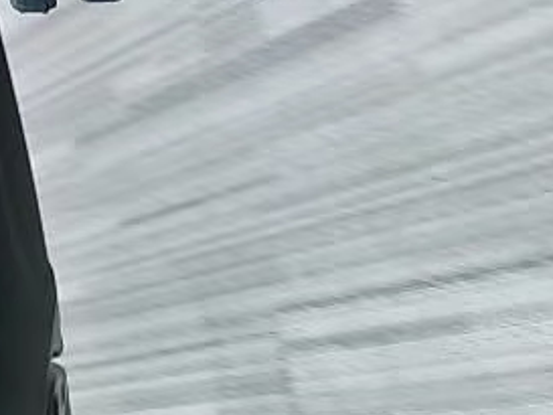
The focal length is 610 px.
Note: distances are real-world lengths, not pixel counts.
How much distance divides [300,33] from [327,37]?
3.1 cm

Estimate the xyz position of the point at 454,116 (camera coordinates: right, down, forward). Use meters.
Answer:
(0.163, -0.088, 0.611)

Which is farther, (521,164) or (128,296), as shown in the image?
(128,296)

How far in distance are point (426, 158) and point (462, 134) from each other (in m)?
0.039

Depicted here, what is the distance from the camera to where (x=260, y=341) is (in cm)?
68.9

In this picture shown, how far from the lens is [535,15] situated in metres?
0.584

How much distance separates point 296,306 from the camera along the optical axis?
672 millimetres

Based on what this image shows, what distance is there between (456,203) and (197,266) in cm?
28.6

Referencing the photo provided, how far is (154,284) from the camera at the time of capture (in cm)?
74.4

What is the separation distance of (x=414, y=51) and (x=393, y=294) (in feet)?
0.776

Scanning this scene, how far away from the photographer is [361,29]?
0.645 metres

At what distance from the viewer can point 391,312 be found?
63.4cm

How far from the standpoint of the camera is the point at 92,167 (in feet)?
2.585

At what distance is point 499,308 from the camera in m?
0.599

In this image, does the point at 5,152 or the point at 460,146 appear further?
the point at 460,146

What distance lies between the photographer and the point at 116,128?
773mm

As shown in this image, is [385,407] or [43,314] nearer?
[43,314]

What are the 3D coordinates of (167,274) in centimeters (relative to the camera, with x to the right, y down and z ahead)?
(-13.2, 8.0, 73.7)

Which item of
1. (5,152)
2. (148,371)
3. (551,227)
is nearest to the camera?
(5,152)

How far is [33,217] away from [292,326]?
0.617 metres

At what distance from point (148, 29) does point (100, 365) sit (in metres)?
0.435

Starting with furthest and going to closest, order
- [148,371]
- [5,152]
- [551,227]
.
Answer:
[148,371] > [551,227] > [5,152]

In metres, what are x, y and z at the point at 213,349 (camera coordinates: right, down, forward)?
(-0.073, 0.158, 0.712)
